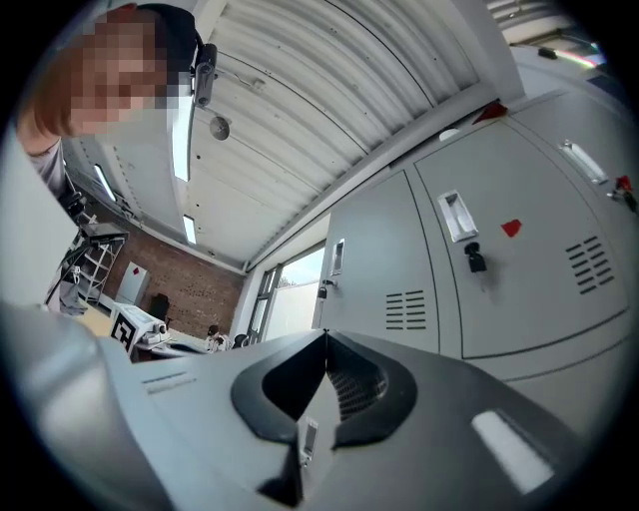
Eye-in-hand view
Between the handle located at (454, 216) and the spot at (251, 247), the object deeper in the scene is the spot at (251, 247).
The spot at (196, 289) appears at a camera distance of 3.48 metres.
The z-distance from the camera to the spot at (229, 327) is 3.76 metres.
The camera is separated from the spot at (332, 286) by 0.38 metres.
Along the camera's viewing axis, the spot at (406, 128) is 0.94 metres out.
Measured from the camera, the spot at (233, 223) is 2.61 metres away.
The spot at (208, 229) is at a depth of 2.91 metres.
